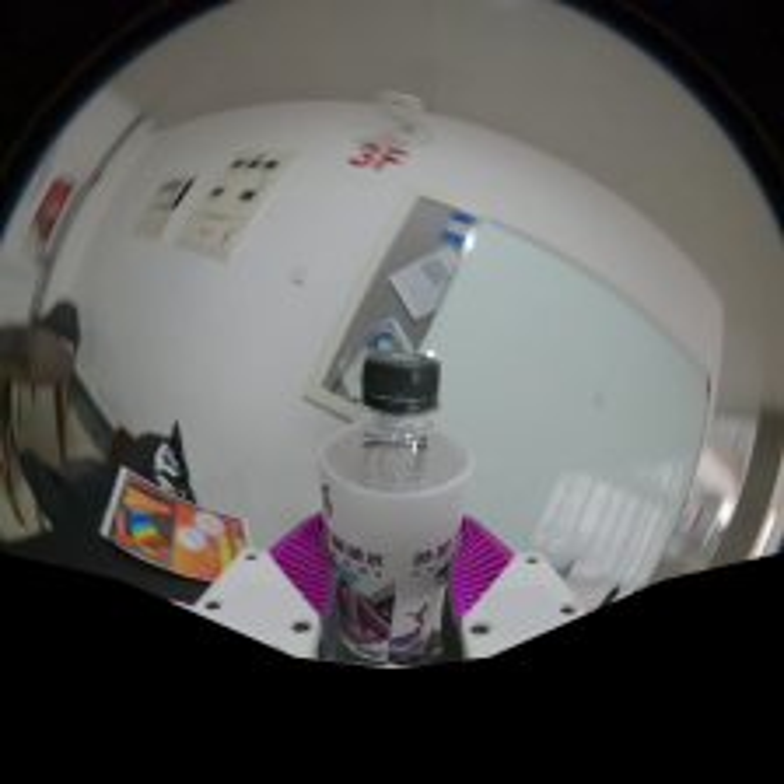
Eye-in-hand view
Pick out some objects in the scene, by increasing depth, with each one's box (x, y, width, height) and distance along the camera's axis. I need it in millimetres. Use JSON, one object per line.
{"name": "colorful booklet", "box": [102, 469, 150, 112], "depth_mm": 456}
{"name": "whiteboard", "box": [420, 224, 287, 382], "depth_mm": 743}
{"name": "red sign", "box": [350, 144, 56, 28], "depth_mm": 1226}

